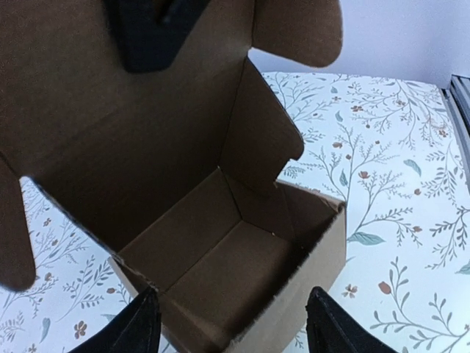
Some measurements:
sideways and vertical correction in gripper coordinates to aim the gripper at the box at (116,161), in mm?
43 millimeters left, 55 millimeters up.
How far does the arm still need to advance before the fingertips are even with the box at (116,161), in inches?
~0.7 inches.
